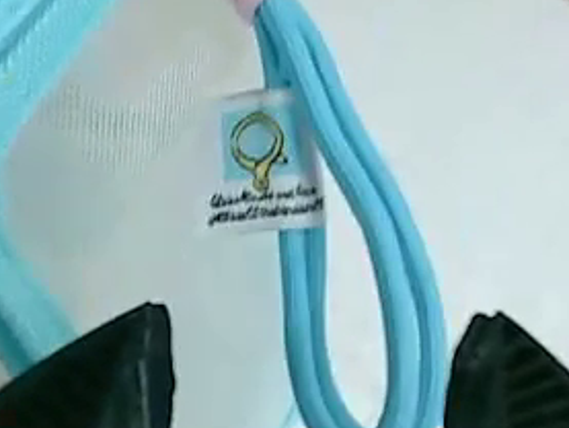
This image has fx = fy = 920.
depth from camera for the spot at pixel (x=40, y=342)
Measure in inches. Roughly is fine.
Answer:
7
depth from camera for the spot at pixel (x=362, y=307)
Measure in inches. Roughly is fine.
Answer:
15
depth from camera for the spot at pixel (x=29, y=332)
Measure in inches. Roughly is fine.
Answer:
7
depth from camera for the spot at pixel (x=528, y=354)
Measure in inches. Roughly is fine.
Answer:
5
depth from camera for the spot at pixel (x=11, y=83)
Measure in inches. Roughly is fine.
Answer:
6
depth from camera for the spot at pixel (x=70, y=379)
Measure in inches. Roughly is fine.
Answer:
5
